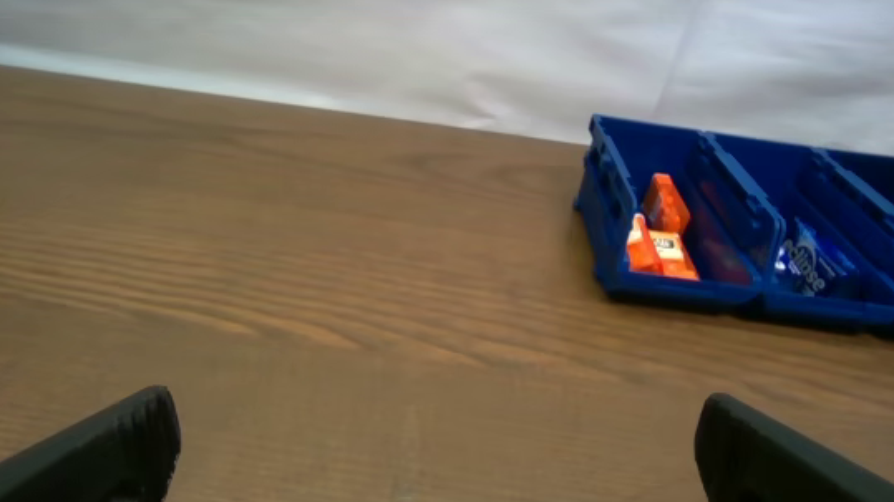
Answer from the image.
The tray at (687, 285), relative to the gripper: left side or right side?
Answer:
right
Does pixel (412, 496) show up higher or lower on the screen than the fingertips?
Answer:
lower
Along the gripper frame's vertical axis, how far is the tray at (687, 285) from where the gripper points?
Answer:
down by 12.4 centimetres
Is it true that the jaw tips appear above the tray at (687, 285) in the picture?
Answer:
no
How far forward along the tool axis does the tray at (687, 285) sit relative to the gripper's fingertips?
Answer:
24.7 centimetres
